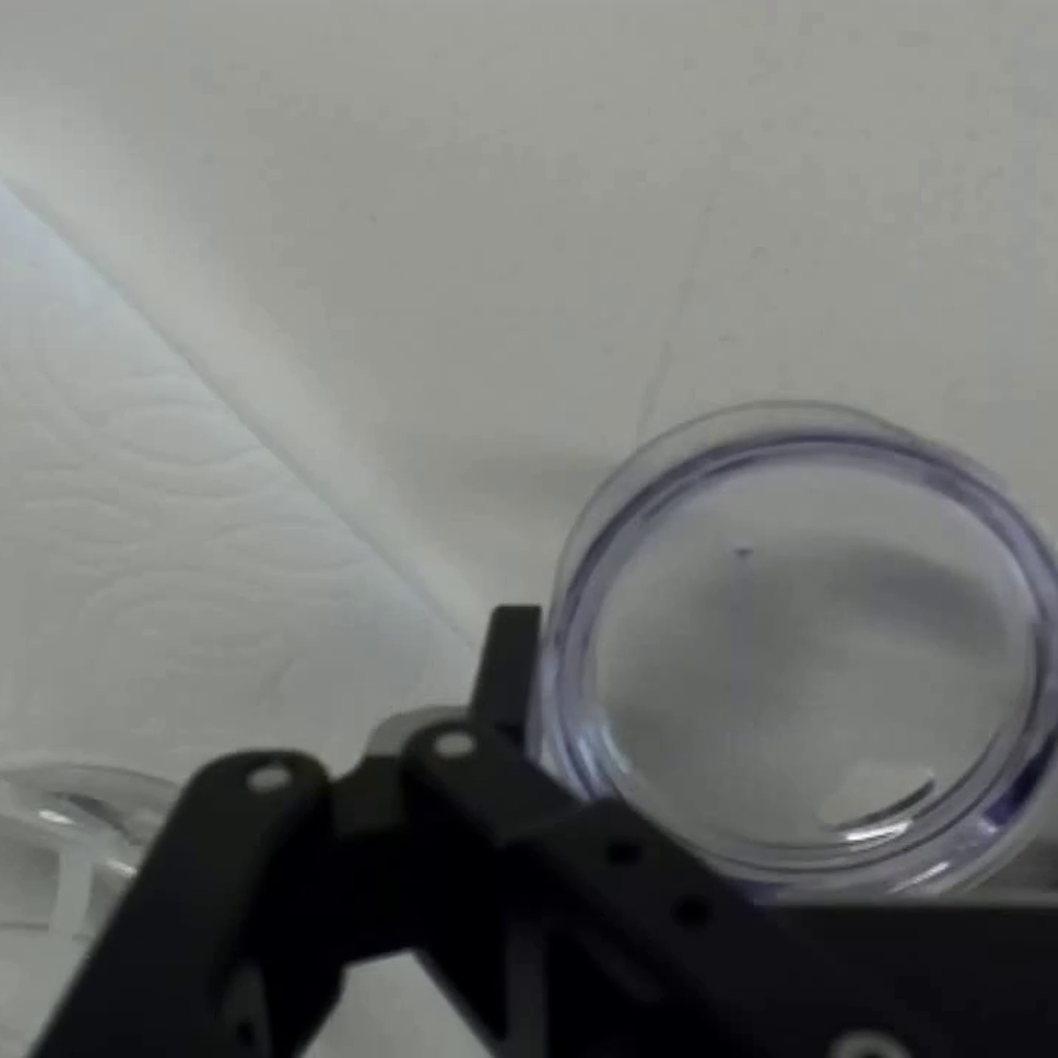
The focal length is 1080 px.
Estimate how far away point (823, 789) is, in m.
0.211
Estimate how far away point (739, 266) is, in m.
0.183
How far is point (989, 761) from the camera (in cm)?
17.2
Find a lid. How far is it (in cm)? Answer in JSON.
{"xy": [820, 629], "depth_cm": 20.0}
